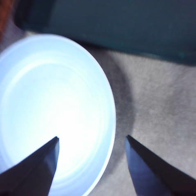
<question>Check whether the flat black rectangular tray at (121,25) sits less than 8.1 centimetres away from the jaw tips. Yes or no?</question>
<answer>no</answer>
